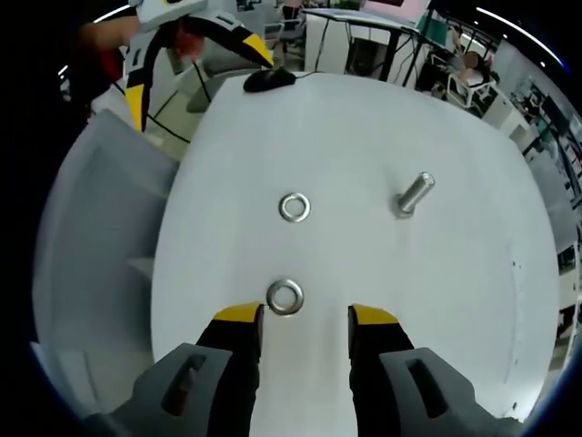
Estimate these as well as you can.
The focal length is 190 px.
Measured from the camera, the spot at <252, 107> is 0.287 metres away.
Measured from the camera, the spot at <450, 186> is 0.232 metres away.
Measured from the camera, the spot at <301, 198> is 0.214 metres away.
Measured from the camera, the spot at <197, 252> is 0.188 metres away.
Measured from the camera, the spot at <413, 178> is 0.232 metres away.
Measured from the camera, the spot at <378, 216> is 0.207 metres away.
